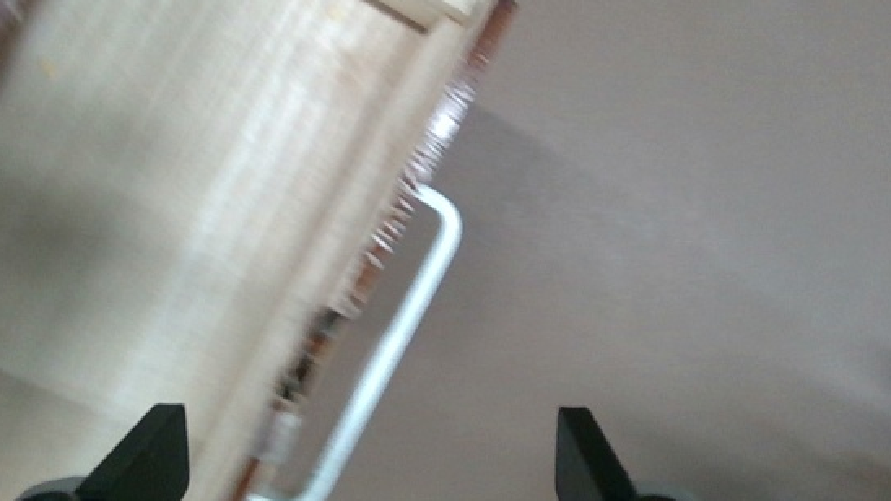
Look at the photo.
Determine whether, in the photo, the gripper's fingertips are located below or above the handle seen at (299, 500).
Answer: above
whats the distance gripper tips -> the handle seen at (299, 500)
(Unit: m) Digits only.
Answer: 0.175
